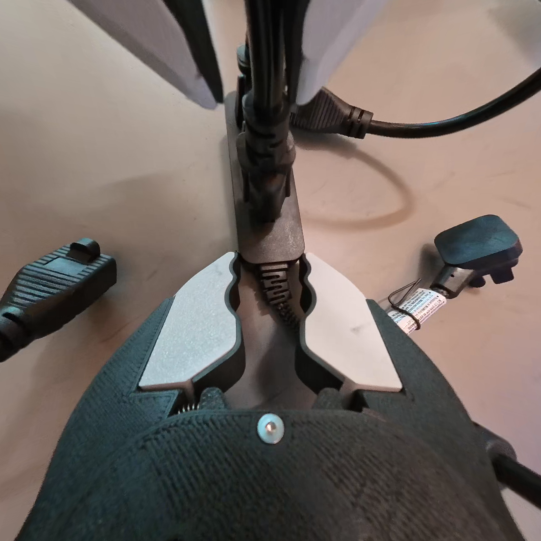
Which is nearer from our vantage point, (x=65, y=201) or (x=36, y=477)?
(x=36, y=477)

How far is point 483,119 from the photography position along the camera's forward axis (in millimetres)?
120

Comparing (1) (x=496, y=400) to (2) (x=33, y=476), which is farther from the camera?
(1) (x=496, y=400)

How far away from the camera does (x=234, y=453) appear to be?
0.046m

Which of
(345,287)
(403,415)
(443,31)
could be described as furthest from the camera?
(443,31)

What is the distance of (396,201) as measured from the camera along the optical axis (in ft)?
0.563

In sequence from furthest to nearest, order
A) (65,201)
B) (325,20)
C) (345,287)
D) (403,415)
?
(65,201)
(345,287)
(403,415)
(325,20)

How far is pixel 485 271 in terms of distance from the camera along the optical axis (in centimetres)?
12.9

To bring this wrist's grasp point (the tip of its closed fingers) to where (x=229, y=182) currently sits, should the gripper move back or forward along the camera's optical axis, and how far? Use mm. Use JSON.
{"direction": "forward", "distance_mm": 21}

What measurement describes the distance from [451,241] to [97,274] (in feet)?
0.658

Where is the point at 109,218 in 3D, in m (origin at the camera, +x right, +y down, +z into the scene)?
(-0.107, -0.035, 0.152)

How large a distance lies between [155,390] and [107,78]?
0.791 feet

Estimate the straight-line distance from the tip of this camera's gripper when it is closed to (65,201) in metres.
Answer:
0.143

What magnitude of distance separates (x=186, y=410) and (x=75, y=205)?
0.528ft

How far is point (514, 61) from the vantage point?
221 millimetres

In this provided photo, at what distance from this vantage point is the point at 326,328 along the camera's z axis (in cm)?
7.9

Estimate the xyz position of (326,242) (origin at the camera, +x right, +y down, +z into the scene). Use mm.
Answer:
(40, -20, 159)

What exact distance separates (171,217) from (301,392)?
0.139 m

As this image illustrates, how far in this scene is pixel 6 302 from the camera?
0.302 ft

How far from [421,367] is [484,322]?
5.09 inches

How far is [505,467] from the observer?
0.236 feet

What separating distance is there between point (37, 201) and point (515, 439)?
13.15 inches

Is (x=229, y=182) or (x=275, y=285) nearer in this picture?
(x=275, y=285)

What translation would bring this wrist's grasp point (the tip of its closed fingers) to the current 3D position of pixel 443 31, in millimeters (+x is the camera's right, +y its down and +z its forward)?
(172, -229, 81)

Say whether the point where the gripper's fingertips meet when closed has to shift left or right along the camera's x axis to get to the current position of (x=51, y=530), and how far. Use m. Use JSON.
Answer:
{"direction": "left", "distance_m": 0.039}

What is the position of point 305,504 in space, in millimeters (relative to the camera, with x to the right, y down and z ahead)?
(6, 41, 40)

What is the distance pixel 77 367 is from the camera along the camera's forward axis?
0.419ft
